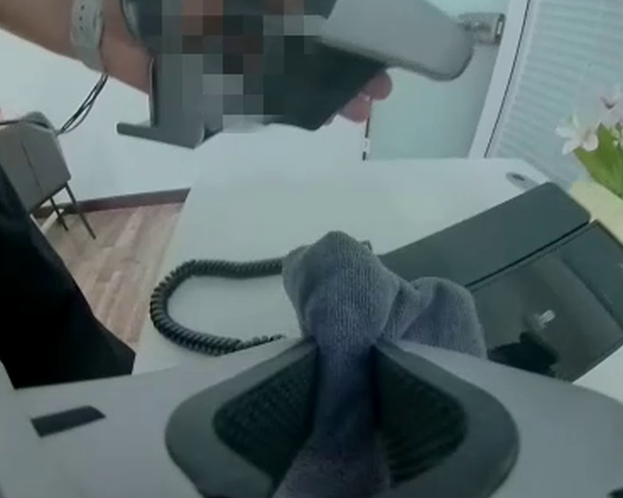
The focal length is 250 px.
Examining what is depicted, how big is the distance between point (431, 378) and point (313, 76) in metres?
0.15

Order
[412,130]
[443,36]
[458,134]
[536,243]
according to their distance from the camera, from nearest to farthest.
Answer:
1. [443,36]
2. [536,243]
3. [458,134]
4. [412,130]

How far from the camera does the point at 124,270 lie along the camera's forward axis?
4.263 feet

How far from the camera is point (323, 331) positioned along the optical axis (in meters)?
0.11

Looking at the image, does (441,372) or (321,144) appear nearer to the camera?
(441,372)

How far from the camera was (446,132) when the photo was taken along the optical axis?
0.68 metres

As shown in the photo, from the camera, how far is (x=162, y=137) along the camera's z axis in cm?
11.8

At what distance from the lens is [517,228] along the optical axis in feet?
0.44

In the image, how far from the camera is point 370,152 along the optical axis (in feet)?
4.74

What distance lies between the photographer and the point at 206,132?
118 mm

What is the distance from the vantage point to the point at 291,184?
1.056 ft

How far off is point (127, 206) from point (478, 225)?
216.5 centimetres

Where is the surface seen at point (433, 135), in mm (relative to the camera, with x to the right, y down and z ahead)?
(419, -386, 762)

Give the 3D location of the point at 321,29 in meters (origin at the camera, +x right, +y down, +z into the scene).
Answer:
(0.002, -0.078, 0.071)

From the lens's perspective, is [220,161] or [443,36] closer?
[443,36]

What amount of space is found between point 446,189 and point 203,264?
1.010 ft

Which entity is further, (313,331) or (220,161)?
(220,161)

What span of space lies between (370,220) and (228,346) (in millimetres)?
185

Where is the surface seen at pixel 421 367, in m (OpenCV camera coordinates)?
(0.037, 0.042, 0.081)

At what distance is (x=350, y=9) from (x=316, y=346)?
13.1 cm

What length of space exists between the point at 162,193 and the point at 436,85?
177.7cm

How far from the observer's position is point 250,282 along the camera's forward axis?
21.1 centimetres

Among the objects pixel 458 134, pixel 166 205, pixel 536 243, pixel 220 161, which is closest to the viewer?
pixel 536 243
